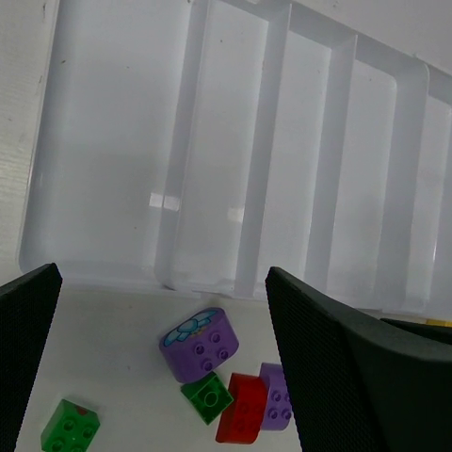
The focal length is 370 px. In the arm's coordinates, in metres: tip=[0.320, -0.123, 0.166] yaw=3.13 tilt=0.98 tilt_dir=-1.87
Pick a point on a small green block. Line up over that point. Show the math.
Small green block: pixel (209, 395)
Where the gripper would land: (94, 256)
Offset right in the picture ≈ 0.098 m
Offset up in the picture ≈ -0.118 m
Picture right, in the arm's axes = (cos(yaw), sin(yaw)) = (cos(3.13), sin(3.13)) = (-1.000, 0.012)
Picture up, in the arm's axes = (-sin(yaw), cos(yaw)) = (-0.012, -1.000)
Move = offset right × picture right + offset up × picture up = 0.098 × (-1.000, 0.012) + (-0.118) × (-0.012, -1.000) = (-0.097, 0.119) m
Goal = tip + move = (0.320, -0.123) + (-0.097, 0.119) = (0.223, -0.004) m
Distance to move = √((-0.097)² + 0.119²) = 0.154 m
Lined up before the move (within 0.02 m)? 0.154 ≥ 0.02, so no
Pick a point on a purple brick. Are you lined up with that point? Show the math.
Purple brick: pixel (202, 343)
Where the gripper would land: (94, 256)
Offset right in the picture ≈ 0.080 m
Offset up in the picture ≈ -0.065 m
Picture right, in the arm's axes = (cos(yaw), sin(yaw)) = (cos(3.13), sin(3.13)) = (-1.000, 0.012)
Picture up, in the arm's axes = (-sin(yaw), cos(yaw)) = (-0.012, -1.000)
Move = offset right × picture right + offset up × picture up = 0.080 × (-1.000, 0.012) + (-0.065) × (-0.012, -1.000) = (-0.079, 0.066) m
Goal = tip + move = (0.320, -0.123) + (-0.079, 0.066) = (0.241, -0.057) m
Distance to move = √((-0.079)² + 0.066²) = 0.103 m
Lined up (within 0.02 m)? 0.103 ≥ 0.02, so no
